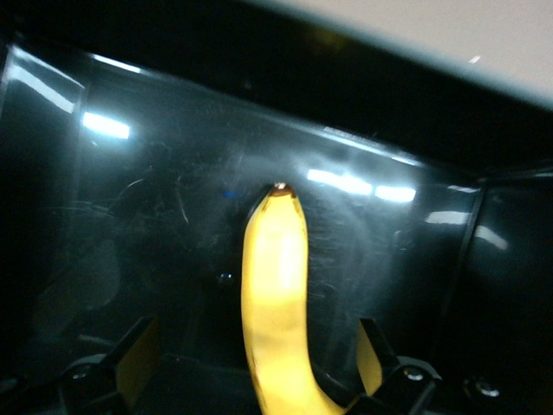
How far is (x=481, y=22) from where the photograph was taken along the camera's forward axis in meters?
0.216

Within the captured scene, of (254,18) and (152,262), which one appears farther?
(152,262)

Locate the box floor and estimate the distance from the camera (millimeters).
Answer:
(156,216), 201 millimeters

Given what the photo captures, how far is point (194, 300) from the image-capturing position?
20.8 cm

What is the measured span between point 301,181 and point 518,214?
0.130 m

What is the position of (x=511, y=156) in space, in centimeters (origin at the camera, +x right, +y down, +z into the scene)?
(12.8, -3.0, 18.3)

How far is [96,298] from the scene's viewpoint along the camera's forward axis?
0.659ft

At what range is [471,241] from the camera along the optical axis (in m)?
0.223

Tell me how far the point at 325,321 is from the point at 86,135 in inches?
7.29

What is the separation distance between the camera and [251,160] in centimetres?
20.5

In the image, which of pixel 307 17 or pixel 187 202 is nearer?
pixel 307 17

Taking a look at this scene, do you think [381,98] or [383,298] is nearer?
[381,98]

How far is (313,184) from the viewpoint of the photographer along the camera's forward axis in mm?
211

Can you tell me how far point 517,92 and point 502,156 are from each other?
0.250 ft

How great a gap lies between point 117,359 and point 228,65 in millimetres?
136

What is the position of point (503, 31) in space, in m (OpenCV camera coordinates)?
(0.147, -0.118, 0.218)

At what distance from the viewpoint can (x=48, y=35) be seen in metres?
0.183

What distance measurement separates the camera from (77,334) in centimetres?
20.1

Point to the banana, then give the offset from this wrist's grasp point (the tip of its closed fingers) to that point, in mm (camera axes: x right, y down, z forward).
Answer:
[276,303], offset (9, -14, 13)
